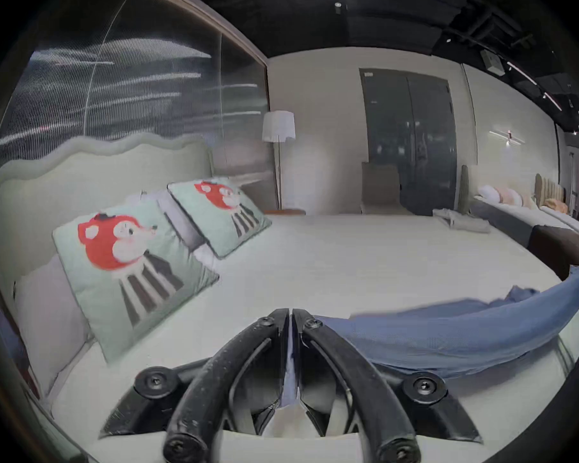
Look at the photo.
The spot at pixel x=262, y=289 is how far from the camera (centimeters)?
47.3
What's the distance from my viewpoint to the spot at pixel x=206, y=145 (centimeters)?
118.6
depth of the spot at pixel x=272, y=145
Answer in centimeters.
247.6
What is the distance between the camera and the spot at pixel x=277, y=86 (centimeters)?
219.3
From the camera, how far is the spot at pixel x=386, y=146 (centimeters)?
211.7
